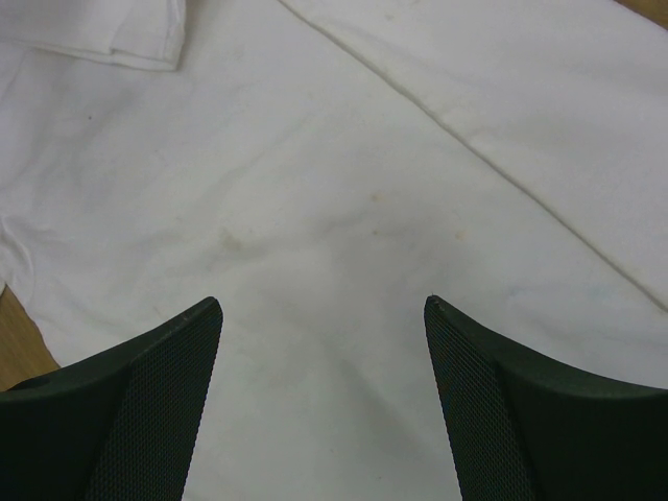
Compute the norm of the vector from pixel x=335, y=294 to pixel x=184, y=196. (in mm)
123
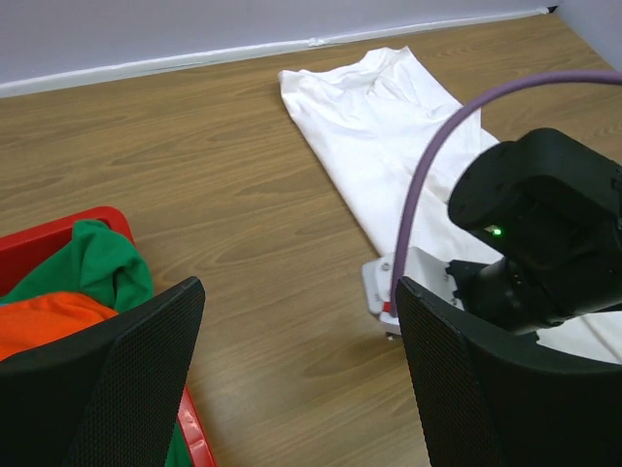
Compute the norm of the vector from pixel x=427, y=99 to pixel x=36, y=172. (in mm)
534
